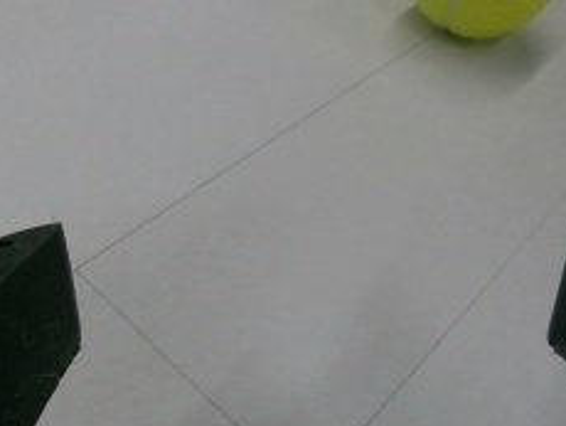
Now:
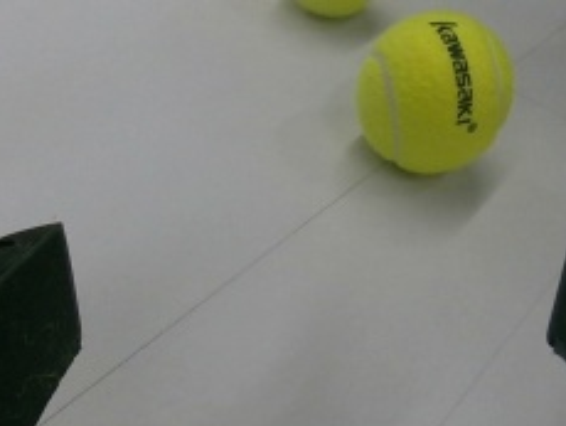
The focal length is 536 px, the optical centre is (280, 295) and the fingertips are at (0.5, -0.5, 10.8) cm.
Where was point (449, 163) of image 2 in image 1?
[505, 27]
